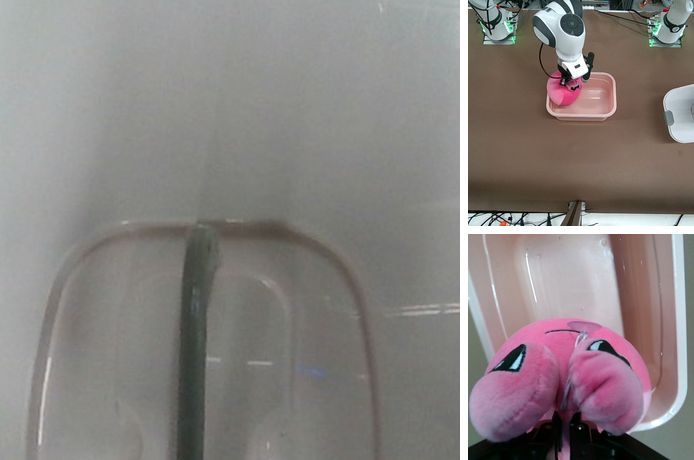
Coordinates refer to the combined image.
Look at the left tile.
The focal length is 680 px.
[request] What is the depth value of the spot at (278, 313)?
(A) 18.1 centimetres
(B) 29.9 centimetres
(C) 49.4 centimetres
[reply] A
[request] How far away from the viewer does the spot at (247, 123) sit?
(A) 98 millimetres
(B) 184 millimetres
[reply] B
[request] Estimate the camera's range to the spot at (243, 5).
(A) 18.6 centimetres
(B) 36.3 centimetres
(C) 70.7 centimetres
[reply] A
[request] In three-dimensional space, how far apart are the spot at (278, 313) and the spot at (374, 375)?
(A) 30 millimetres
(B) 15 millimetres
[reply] A
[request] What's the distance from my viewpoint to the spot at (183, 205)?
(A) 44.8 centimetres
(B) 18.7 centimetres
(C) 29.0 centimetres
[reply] B
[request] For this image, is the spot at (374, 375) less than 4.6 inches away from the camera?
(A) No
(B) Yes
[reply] A
